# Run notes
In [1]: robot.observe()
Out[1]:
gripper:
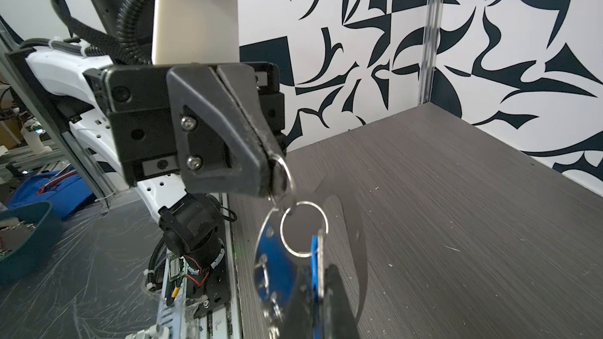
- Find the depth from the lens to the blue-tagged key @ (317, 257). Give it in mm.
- Around 91 mm.
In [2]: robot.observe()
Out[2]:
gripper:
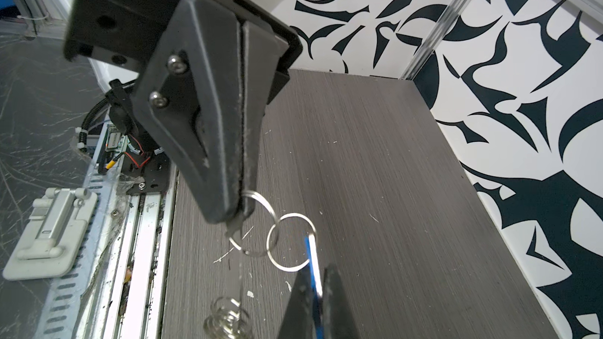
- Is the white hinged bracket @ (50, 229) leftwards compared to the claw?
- yes
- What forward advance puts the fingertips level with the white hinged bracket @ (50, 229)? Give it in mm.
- Roughly 185 mm.
